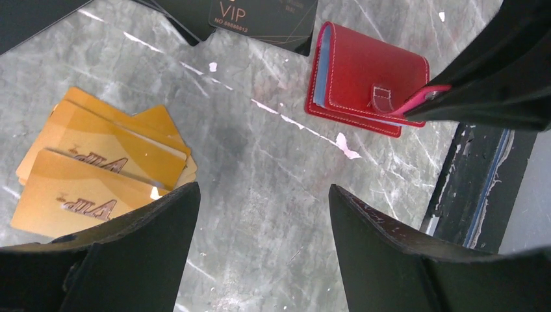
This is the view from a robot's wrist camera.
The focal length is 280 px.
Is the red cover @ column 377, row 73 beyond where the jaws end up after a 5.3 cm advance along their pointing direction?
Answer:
yes
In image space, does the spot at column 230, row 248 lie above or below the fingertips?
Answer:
The spot at column 230, row 248 appears below the fingertips in the picture.
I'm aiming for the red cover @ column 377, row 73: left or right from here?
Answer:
Looks like right.
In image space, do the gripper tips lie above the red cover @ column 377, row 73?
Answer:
No.
